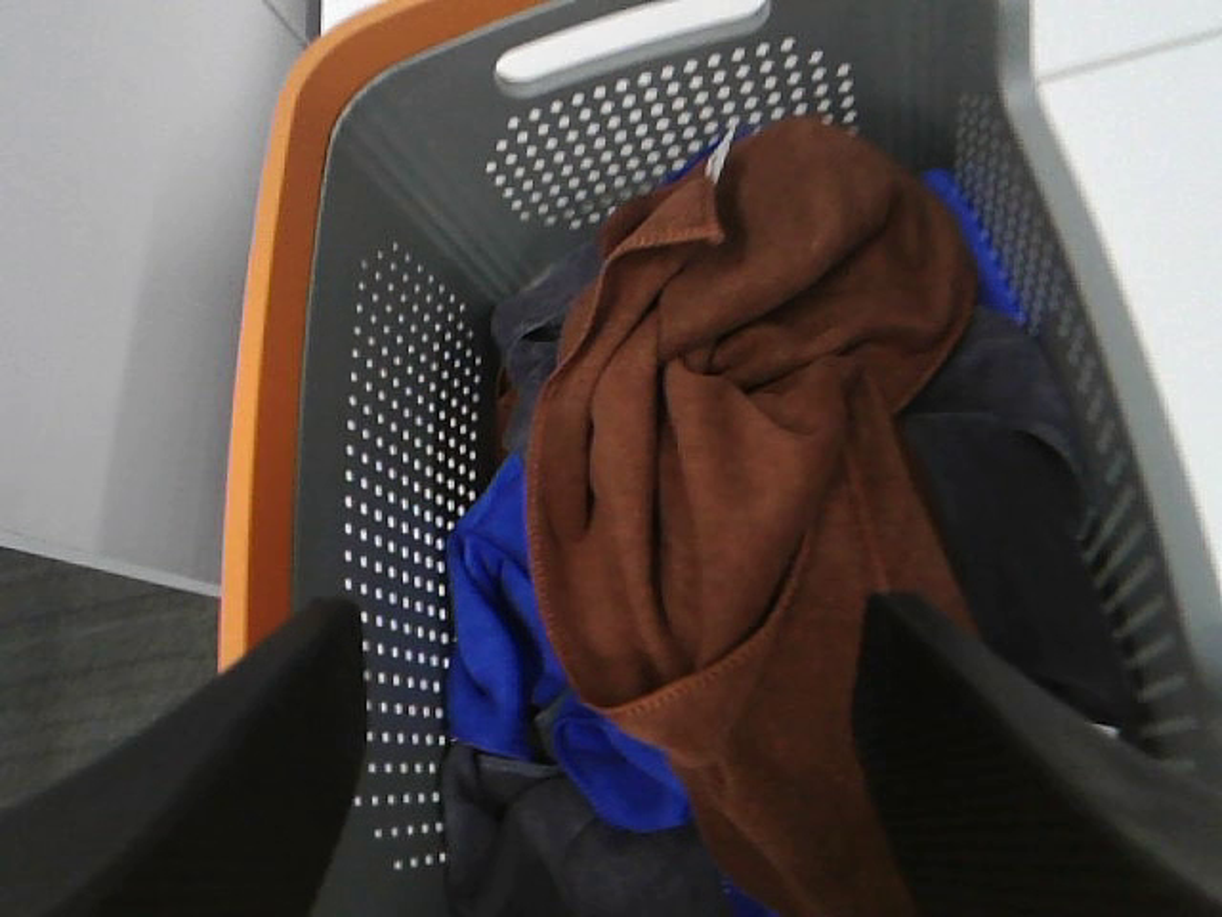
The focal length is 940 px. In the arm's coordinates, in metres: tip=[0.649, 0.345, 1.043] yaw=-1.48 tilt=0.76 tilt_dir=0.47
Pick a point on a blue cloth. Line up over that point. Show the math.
Blue cloth: pixel (506, 677)
Going straight down, the gripper lands at: (795, 710)
Gap right in the picture ≈ -0.119 m
Gap up in the picture ≈ 0.015 m
Picture right, in the arm's axes = (cos(yaw), sin(yaw)) = (cos(-1.48), sin(-1.48)) = (0.091, -0.996)
Picture up, in the arm's axes = (-sin(yaw), cos(yaw)) = (0.996, 0.091)
Move = gap right · picture right + gap up · picture up = -0.119 · (0.091, -0.996) + 0.015 · (0.996, 0.091) = (0.004, 0.120) m
Goal = tip + move = (0.649, 0.345) + (0.004, 0.120) = (0.653, 0.465) m
Distance to move = √(0.004² + 0.120²) = 0.120 m
Already lined up (within 0.02 m)? 0.120 ≥ 0.02, so no
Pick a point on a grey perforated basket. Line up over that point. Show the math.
Grey perforated basket: pixel (461, 182)
Going straight down, the gripper lands at: (795, 710)
Gap right in the picture ≈ -0.145 m
Gap up in the picture ≈ 0.236 m
Picture right, in the arm's axes = (cos(yaw), sin(yaw)) = (cos(-1.48), sin(-1.48)) = (0.091, -0.996)
Picture up, in the arm's axes = (-sin(yaw), cos(yaw)) = (0.996, 0.091)
Move = gap right · picture right + gap up · picture up = -0.145 · (0.091, -0.996) + 0.236 · (0.996, 0.091) = (0.222, 0.166) m
Goal = tip + move = (0.649, 0.345) + (0.222, 0.166) = (0.871, 0.511) m
Distance to move = √(0.222² + 0.166²) = 0.277 m
Already lined up (within 0.02 m)? 0.277 ≥ 0.02, so no
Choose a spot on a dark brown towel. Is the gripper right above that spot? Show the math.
Dark brown towel: pixel (722, 505)
Going straight down, the gripper lands at: (795, 710)
Gap right in the picture ≈ -0.015 m
Gap up in the picture ≈ 0.060 m
Picture right, in the arm's axes = (cos(yaw), sin(yaw)) = (cos(-1.48), sin(-1.48)) = (0.091, -0.996)
Picture up, in the arm's axes = (-sin(yaw), cos(yaw)) = (0.996, 0.091)
Move = gap right · picture right + gap up · picture up = -0.015 · (0.091, -0.996) + 0.060 · (0.996, 0.091) = (0.058, 0.020) m
Goal = tip + move = (0.649, 0.345) + (0.058, 0.020) = (0.707, 0.365) m
Distance to move = √(0.058² + 0.020²) = 0.061 m
Lined up (within 0.02 m)? 0.061 ≥ 0.02, so no
